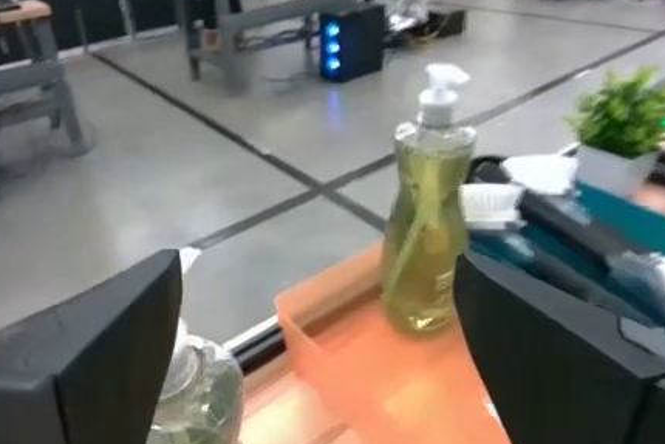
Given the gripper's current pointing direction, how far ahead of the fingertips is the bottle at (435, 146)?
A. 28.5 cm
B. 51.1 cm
A. 28.5 cm
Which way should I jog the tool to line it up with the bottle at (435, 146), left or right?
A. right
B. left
A. right
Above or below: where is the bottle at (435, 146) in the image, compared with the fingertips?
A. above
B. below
A. above
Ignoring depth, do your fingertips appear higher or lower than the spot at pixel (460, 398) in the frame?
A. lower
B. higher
B. higher
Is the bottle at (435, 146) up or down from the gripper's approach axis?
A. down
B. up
A. down
